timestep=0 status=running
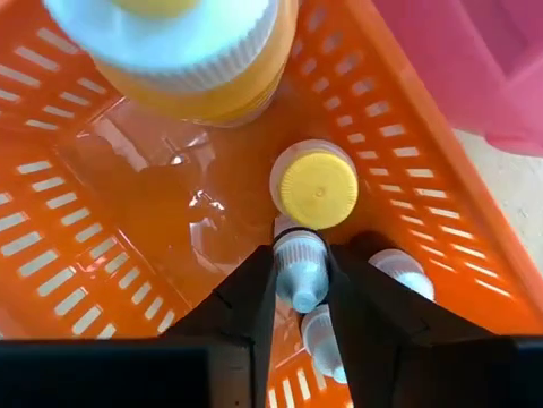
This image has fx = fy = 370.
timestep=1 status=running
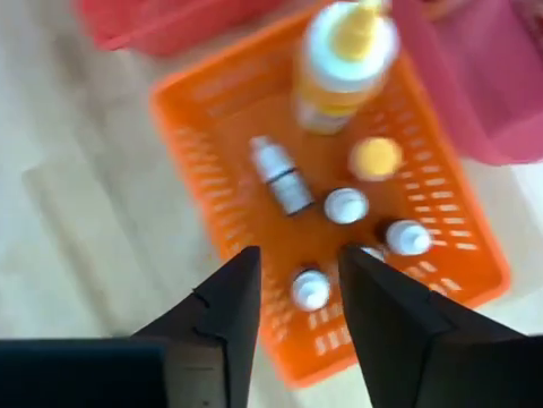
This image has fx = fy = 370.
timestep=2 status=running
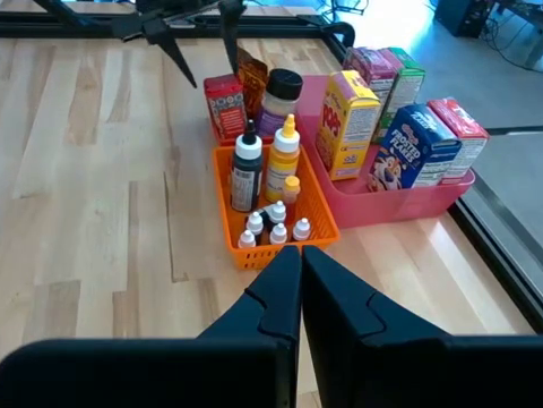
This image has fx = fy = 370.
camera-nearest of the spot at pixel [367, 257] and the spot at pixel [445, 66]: The spot at pixel [367, 257].
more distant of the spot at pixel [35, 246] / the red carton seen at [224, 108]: The red carton seen at [224, 108].
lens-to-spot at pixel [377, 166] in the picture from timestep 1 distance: 15.3 centimeters.
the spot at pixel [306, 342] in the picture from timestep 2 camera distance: 35.2 centimeters.
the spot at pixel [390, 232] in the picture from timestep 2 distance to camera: 45.2 centimeters.
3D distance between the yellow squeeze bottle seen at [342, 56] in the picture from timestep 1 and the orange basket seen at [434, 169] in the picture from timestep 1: 8.4 centimeters.
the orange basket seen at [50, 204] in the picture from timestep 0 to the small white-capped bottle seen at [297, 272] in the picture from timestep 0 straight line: 8.4 centimeters.
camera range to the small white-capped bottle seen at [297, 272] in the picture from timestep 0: 9.7 centimeters.
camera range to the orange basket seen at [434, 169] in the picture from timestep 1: 17.4 centimeters.
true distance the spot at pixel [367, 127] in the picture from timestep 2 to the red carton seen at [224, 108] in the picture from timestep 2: 17.8 centimeters.
